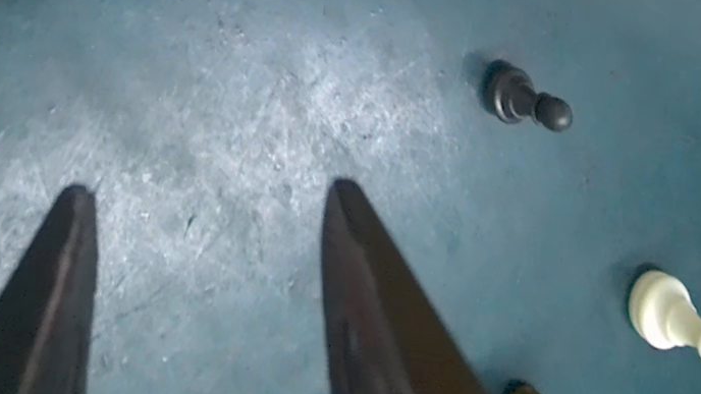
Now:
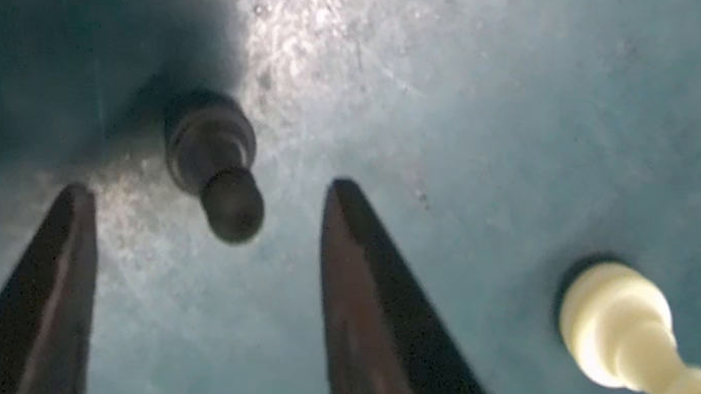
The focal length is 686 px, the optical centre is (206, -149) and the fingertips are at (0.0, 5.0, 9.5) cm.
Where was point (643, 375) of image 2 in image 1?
[685, 332]
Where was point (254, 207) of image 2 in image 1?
[564, 119]
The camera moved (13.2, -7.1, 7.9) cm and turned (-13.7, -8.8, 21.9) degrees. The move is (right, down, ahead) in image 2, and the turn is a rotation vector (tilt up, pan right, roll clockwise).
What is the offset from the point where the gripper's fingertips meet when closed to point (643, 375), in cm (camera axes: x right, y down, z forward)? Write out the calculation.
Same point in image 1: (685, 332)
Lens distortion: small
Without the rotation = (685, 332) rotated by (13.7, 8.8, -21.9) degrees = (925, -58)
Parallax in y = -58 - 375 = -433 px
Pixels from centre = -58 - (-149) = 91 px
Depth = (focal length × move down - pixels from centre × move ahead) / parallax = (686 × (-7.1) - 91 × 7.9) / (-433) = (-4870.6 - 718.9) / (-433) = -5589.5 / (-433) = 12.9 cm
Right of the camera ≈ 8.2 cm
Down from the camera ≈ 9.3 cm
Offset = (right, down, depth) - fingertips = (8.2, 9.3, 12.9) - (0.0, 5.0, 9.5) = (8.2, 4.3, 3.4) cm
Would the fingertips close on that exact spot? no
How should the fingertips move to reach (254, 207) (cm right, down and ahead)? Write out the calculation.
Same point in image 1: (564, 119)
Lens distortion: small
Without the rotation = (564, 119) rotated by (13.7, 8.8, -21.9) degrees = (741, -215)
Parallax in x = 741 - 254 = 487 px
Pixels from centre = 741 - 206 = 535 px
Depth = (focal length × move right - pixels from centre × move ahead) / parallax = (686 × 13.2 - 535 × 7.9) / 487 = (9055.2 - 4226.5) / 487 = 4828.7 / 487 = 9.9 cm
Right of the camera ≈ 0.7 cm
Down from the camera ≈ 4.8 cm
Offset = (right, down, depth) - fingertips = (0.7, 4.8, 9.9) - (0.0, 5.0, 9.5) = (0.7, -0.2, 0.4) cm
Would the fingertips close on that exact spot? yes
